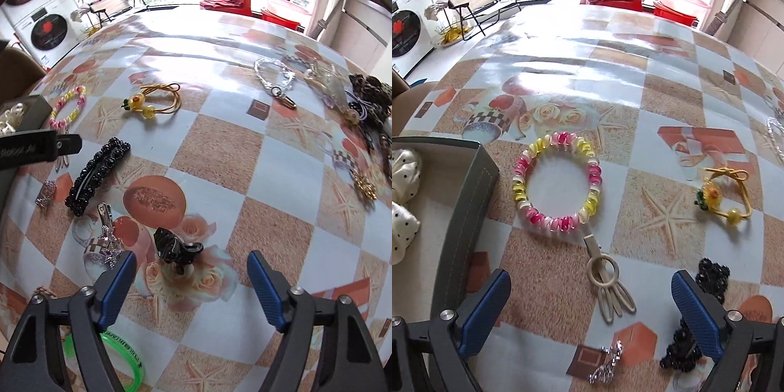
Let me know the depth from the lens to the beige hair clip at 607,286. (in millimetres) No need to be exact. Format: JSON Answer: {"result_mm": 116}
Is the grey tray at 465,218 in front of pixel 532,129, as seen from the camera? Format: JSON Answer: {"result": true}
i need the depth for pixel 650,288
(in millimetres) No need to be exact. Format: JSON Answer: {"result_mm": 119}
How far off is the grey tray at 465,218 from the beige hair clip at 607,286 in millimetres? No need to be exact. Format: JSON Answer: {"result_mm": 95}
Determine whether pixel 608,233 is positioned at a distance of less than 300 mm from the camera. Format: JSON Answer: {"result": true}
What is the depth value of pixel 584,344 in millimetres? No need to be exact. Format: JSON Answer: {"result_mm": 105}
